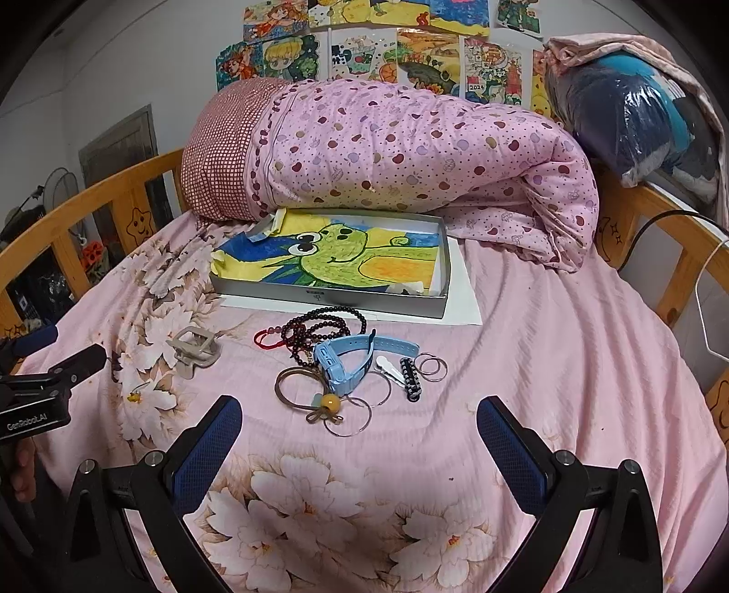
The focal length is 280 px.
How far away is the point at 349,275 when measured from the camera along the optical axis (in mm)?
417

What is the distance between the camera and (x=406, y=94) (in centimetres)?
45.3

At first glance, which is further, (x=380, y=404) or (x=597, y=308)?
(x=597, y=308)

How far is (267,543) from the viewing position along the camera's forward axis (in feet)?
0.485

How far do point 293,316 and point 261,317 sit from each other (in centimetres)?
4.3

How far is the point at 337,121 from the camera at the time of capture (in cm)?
44.1

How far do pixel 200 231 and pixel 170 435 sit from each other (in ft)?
1.730

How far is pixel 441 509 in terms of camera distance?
171mm

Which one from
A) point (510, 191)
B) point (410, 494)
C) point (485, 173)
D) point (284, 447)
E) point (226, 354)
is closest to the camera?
point (410, 494)

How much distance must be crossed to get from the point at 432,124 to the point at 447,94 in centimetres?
76.5

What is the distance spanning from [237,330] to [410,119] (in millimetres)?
456

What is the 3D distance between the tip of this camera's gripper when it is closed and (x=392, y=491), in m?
0.118

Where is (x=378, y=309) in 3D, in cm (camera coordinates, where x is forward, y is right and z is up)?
(35.3, 2.3, 1.1)

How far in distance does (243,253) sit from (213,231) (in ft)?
0.666

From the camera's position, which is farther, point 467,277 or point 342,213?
point 342,213

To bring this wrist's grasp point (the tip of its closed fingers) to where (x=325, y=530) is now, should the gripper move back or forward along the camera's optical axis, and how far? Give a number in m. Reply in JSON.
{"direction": "forward", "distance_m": 0.033}

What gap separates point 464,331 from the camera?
0.325m

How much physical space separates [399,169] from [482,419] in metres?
0.427

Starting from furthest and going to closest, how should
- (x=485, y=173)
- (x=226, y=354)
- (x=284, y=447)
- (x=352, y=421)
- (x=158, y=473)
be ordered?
(x=485, y=173) > (x=226, y=354) > (x=352, y=421) > (x=284, y=447) > (x=158, y=473)

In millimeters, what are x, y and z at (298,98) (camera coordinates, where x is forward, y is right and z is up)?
(473, -136, 488)

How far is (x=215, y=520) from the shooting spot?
0.155 m

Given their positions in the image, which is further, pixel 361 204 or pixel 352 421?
pixel 361 204

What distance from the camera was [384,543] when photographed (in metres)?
0.154

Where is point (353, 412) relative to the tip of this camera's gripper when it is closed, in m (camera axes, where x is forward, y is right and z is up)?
(0.120, -0.007, -0.051)

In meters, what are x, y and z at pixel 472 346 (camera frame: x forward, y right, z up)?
(0.304, 0.130, -0.033)

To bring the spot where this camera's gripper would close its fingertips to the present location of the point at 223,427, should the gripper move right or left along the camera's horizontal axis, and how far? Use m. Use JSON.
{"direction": "left", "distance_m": 0.051}

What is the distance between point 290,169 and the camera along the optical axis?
461mm
